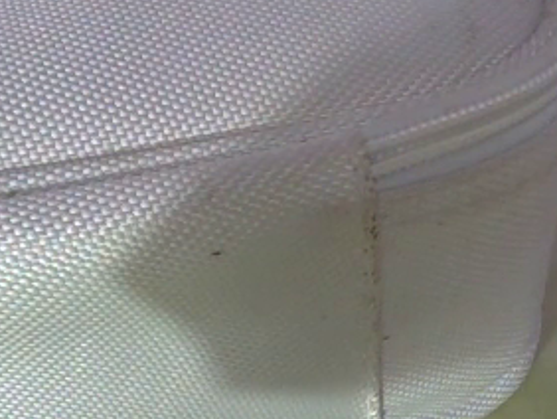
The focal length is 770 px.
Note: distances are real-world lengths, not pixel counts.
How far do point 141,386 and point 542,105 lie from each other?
87 millimetres

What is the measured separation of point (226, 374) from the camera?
0.146 metres

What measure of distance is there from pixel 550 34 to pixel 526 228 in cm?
3.5

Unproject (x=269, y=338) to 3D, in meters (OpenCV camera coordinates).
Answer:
(-0.002, 0.024, 0.141)

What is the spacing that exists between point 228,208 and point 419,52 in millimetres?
40

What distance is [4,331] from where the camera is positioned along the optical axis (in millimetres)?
130

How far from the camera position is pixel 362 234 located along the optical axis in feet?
0.422

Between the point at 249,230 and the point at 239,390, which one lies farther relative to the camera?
the point at 239,390

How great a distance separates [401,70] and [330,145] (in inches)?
0.66

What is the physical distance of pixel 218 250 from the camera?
0.126 metres

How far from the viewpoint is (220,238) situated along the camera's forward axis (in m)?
0.125

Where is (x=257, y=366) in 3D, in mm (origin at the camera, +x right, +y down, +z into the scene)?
(-4, 30, 145)

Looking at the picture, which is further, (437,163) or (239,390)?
(239,390)

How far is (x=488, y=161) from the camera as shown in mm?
128

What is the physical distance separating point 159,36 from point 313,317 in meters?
0.055

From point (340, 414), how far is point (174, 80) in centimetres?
7.7

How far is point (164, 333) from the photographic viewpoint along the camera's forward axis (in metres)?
0.136

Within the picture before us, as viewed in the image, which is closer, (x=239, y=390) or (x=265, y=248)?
(x=265, y=248)

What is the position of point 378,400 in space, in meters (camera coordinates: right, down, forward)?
(0.021, 0.040, 0.159)

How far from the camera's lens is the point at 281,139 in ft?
0.399

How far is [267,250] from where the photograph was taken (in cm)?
12.8
